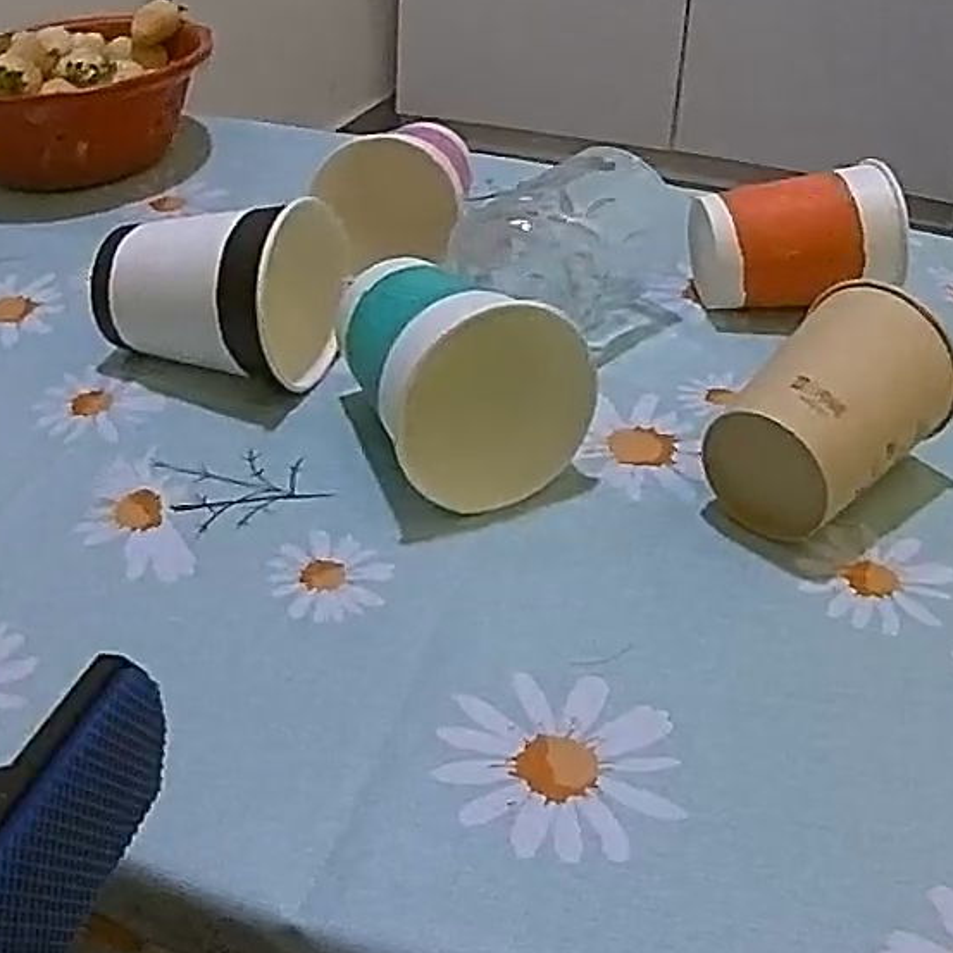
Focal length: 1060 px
Tell me the width of the tan paper cup near (x=860, y=379) in the real world. Tell me briefly. Somewhere near 5.5cm.
the depth at the teal-banded cup near (x=478, y=379)? Tell me briefly. Estimated at 34.3cm.
Estimate the distance that separates the teal-banded cup near (x=478, y=379) and the tan paper cup near (x=860, y=379). Tell me briefly. approx 12.9cm
